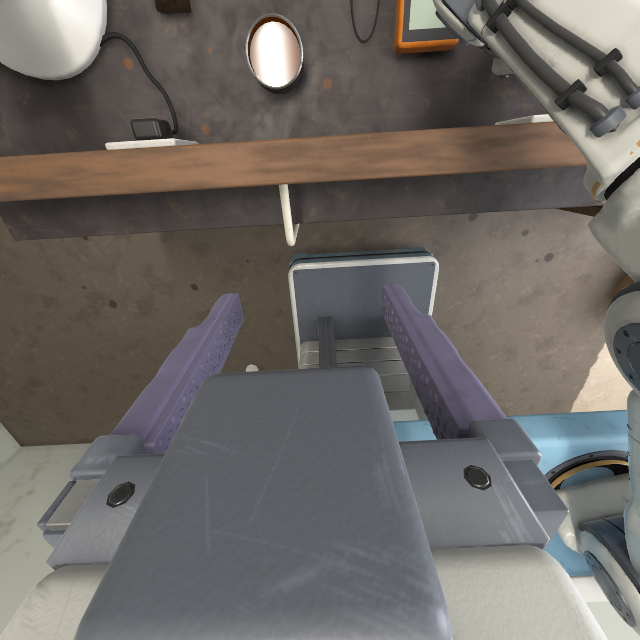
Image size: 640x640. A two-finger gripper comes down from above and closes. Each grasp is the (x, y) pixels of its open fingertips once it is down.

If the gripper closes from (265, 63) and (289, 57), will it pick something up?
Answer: No

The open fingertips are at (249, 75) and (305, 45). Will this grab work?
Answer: Yes

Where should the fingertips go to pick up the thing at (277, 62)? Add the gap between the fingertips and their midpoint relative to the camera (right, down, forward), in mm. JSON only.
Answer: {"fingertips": [[248, 76], [306, 42]], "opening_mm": 90, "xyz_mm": [-59, -357, 398]}

